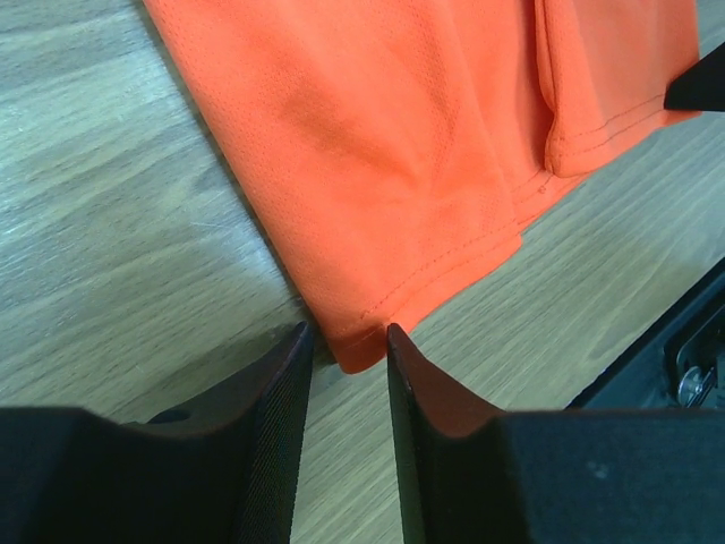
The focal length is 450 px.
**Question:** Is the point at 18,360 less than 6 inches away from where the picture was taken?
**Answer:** Yep.

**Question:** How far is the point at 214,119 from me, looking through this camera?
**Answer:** 4.7 inches.

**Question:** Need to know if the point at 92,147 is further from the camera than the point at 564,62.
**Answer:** Nope.

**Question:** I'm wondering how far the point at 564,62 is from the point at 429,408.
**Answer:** 6.0 inches.

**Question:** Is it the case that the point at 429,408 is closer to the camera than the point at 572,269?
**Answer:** Yep.

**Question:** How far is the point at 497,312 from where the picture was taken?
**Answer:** 7.9 inches.

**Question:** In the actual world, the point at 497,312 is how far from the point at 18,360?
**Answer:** 6.8 inches.

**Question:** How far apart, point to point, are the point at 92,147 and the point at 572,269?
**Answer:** 8.2 inches.

